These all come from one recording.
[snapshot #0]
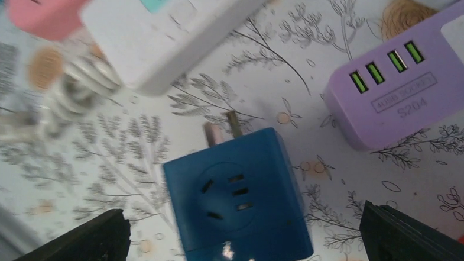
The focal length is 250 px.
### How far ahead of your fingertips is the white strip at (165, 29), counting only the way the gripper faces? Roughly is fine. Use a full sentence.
Depth-wise, along the approach, the white strip at (165, 29) lies in front of the fingers by 10 centimeters.

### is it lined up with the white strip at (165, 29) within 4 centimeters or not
Nope.

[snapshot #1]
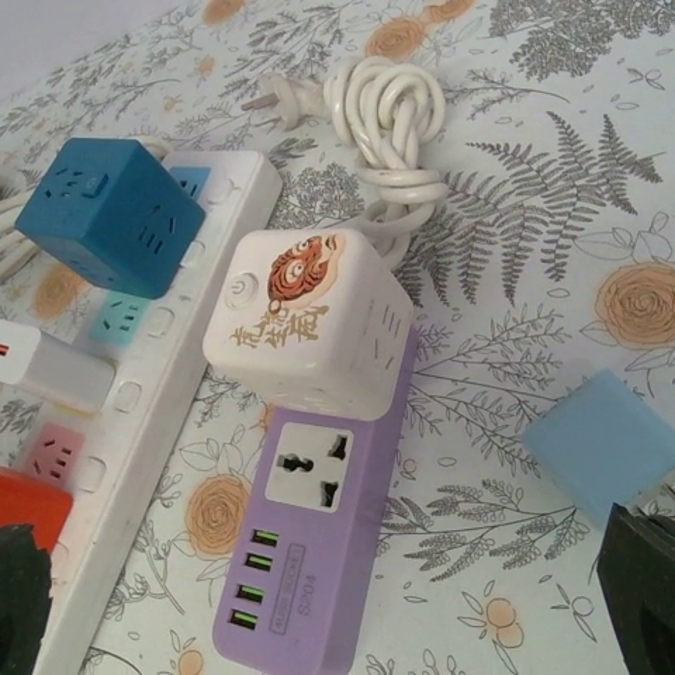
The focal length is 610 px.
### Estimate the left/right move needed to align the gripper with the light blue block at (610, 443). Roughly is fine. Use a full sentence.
The sideways correction needed to align the end effector with the light blue block at (610, 443) is 10 centimeters to the right.

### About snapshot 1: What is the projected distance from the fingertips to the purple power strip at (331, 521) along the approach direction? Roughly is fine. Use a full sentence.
Depth-wise, along the approach, the purple power strip at (331, 521) lies in front of the fingers by 11 centimeters.

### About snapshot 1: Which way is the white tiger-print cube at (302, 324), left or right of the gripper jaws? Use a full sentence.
To center on the white tiger-print cube at (302, 324), the arm must translate left.

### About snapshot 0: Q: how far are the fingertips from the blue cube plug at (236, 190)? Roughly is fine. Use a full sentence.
The Euclidean distance from the gripper fingertips to the blue cube plug at (236, 190) is 2 centimeters.

